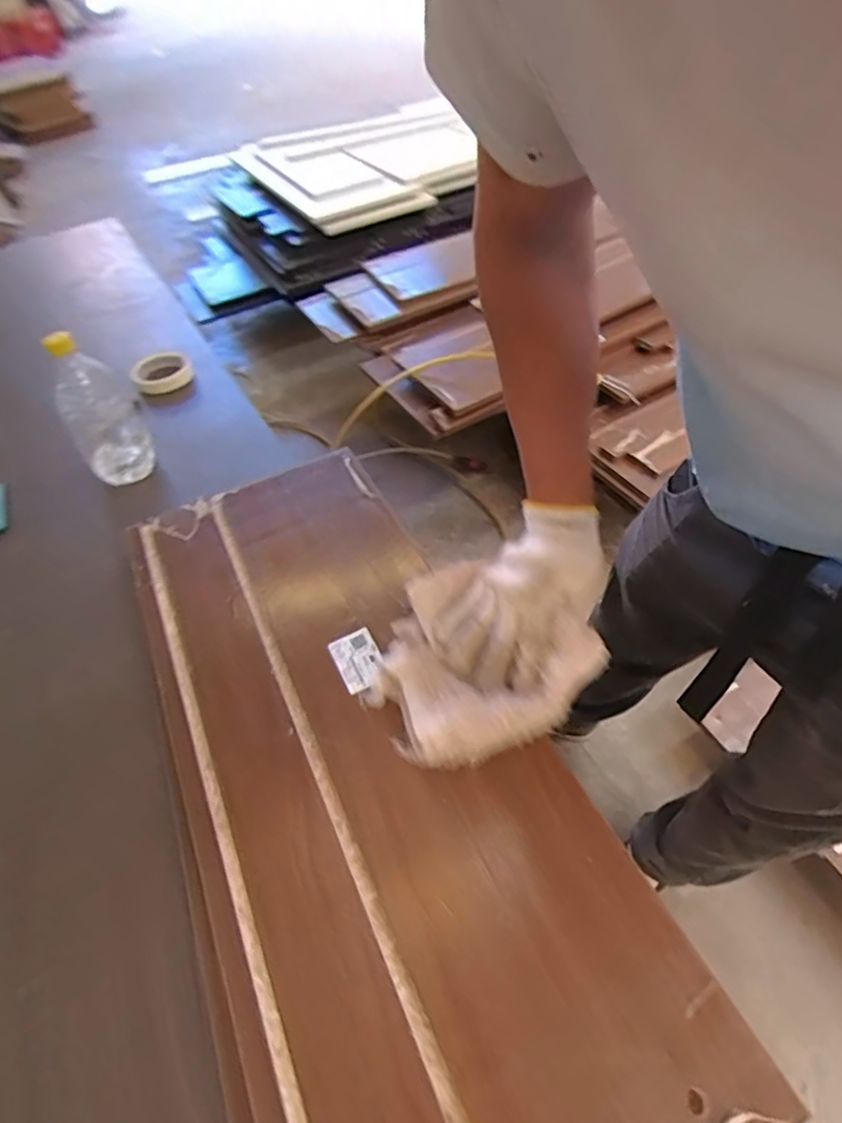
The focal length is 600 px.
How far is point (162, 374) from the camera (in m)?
0.96
